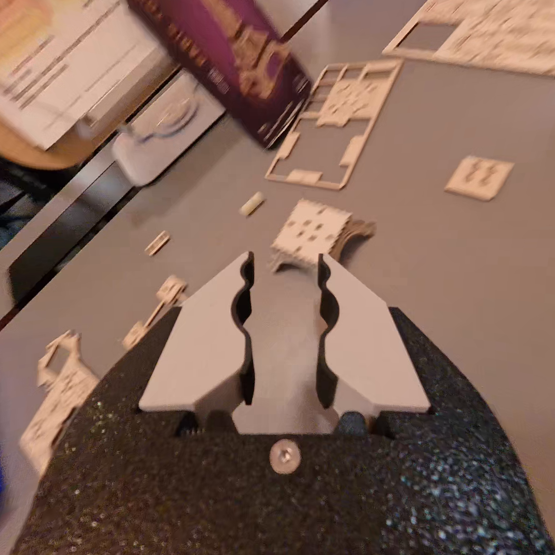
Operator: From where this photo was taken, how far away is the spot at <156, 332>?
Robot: 8.5 centimetres
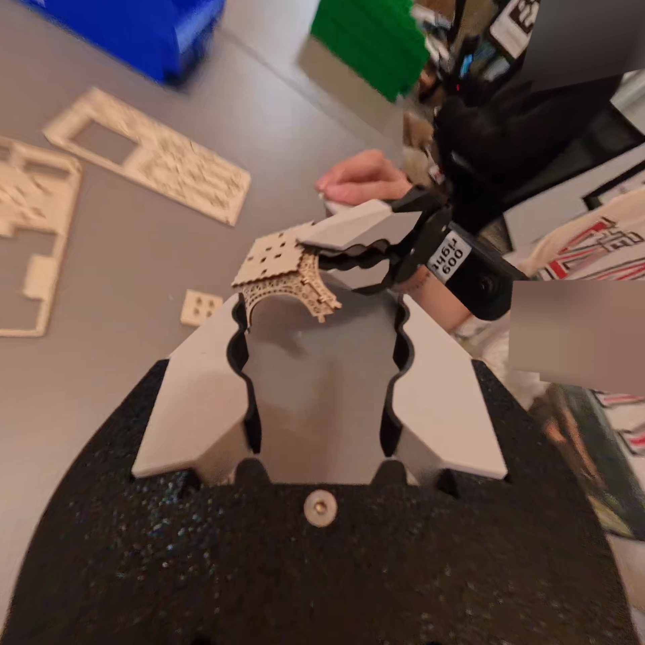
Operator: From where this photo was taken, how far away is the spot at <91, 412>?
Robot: 18.2 centimetres
